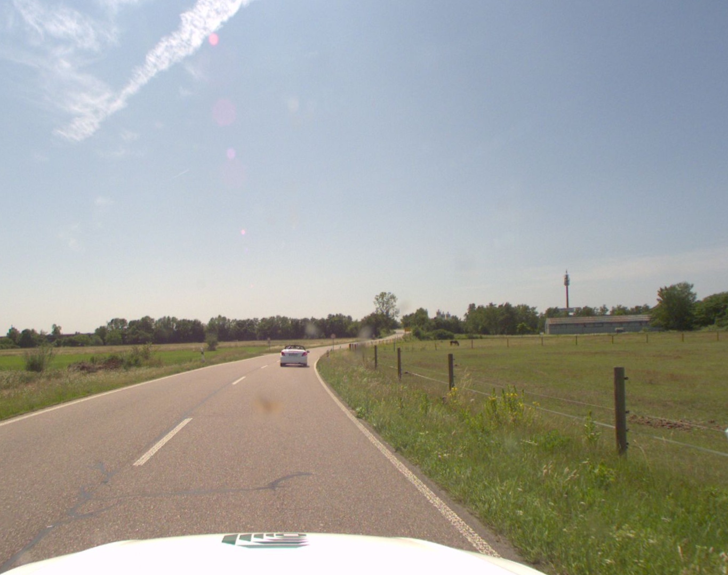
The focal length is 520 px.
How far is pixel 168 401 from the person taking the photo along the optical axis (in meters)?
12.1

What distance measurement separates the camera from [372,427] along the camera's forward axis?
351 inches

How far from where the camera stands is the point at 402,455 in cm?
678

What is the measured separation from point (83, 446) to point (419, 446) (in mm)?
4613

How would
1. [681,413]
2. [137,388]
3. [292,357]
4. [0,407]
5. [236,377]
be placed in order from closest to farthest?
[0,407], [137,388], [681,413], [236,377], [292,357]

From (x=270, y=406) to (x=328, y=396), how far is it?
9.28 ft

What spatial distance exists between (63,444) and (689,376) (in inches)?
1147

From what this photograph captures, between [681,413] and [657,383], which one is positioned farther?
[657,383]

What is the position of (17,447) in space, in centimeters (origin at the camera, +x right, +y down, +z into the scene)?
(-486, 219, 630)

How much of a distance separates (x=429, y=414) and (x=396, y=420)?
1.04m

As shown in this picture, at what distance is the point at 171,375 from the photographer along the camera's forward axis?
21.4 metres

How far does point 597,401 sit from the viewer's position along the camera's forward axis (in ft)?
58.4

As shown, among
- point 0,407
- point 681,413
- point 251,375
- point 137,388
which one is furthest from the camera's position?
point 251,375

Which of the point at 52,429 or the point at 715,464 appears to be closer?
the point at 52,429

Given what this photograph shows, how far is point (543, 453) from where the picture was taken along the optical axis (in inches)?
282

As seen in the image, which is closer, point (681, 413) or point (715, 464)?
point (715, 464)

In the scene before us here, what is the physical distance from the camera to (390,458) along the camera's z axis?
21.7ft

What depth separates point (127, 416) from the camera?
9.49 m

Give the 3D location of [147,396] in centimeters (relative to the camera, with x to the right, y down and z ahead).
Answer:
(-591, 291, 1303)

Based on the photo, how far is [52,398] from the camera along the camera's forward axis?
37.0ft

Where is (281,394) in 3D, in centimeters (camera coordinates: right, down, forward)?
(-241, 300, 1435)

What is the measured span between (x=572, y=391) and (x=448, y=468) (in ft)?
56.7

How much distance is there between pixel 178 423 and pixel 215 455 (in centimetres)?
287
